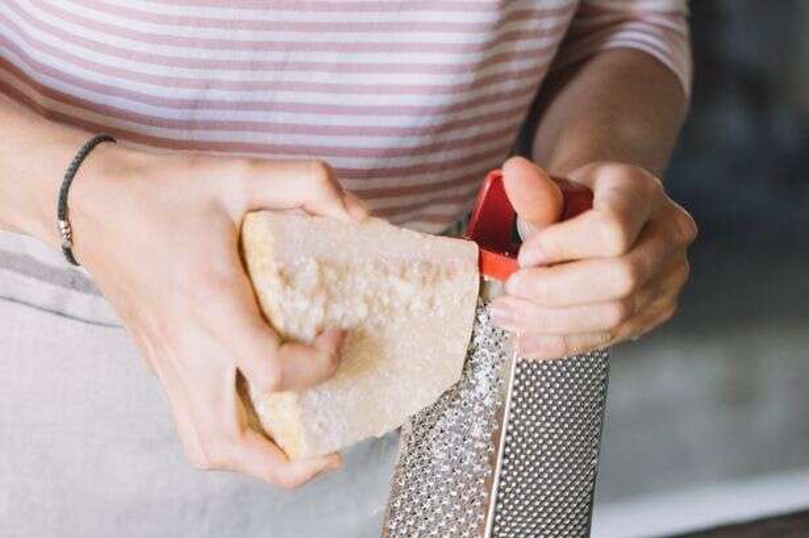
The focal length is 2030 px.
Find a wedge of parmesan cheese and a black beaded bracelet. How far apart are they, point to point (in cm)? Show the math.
Wedge of parmesan cheese: at (374, 315), depth ≈ 89.3 cm
Black beaded bracelet: at (66, 188), depth ≈ 90.9 cm
Offset in the image plane ≈ 14.9 cm
Depth offset = 90.9 - 89.3 = 1.6 cm
Straight-line distance = sqrt(offset in the image plane^2 + depth offset^2) = sqrt(14.9^2 + 1.6^2) = 15.0 cm
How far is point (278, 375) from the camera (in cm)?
85.1
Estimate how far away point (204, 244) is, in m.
0.861
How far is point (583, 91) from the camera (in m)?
1.205
